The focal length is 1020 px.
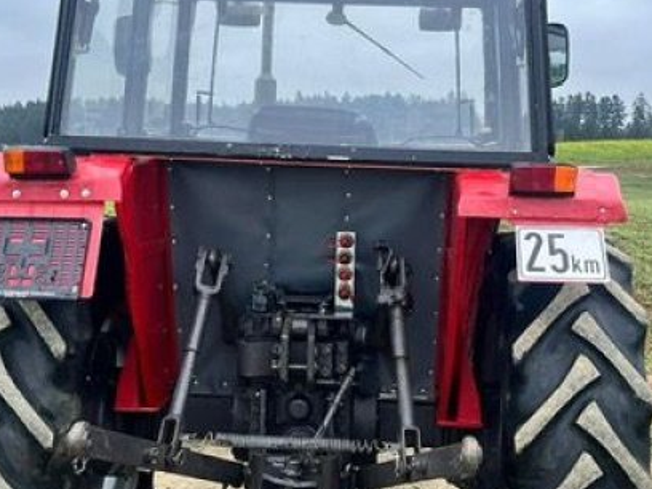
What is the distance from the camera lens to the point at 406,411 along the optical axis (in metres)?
3.10

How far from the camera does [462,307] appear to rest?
10.9 ft

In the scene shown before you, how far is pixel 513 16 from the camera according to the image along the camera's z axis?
11.4ft

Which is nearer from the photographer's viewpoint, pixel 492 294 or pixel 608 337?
pixel 608 337

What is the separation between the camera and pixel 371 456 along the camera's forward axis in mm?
3487

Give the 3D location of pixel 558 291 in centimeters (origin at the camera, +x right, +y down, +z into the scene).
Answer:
(71, 14, 311)

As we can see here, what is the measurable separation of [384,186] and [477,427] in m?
0.96

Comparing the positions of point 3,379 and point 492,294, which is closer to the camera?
point 3,379

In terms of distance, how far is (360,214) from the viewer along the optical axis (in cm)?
331

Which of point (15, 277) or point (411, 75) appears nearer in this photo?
point (15, 277)

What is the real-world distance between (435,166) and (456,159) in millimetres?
70

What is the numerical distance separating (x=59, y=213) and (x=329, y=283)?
915 millimetres

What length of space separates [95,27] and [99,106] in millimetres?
281

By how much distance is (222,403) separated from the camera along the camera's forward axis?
363 cm

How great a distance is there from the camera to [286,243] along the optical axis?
11.0 feet

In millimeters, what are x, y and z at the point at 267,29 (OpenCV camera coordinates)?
(-202, -745, 3565)

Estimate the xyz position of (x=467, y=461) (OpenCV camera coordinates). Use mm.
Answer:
(394, 602, 2832)

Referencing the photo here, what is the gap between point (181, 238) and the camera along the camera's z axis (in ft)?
11.1

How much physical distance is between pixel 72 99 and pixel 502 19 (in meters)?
1.49

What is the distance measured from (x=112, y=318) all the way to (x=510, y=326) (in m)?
1.34

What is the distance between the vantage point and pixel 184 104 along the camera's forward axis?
12.0 ft
